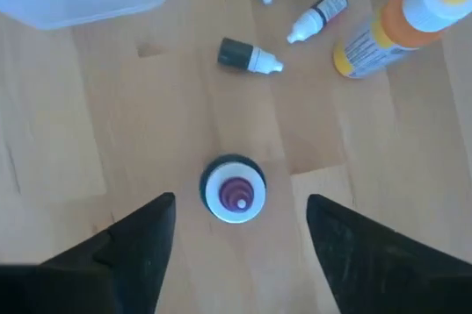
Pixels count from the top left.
in-plane offset from the tool axis to the orange bottle ... Right 84 millimetres and up 68 millimetres.
the orange bottle approach-axis distance ahead of gripper ... 60 millimetres.
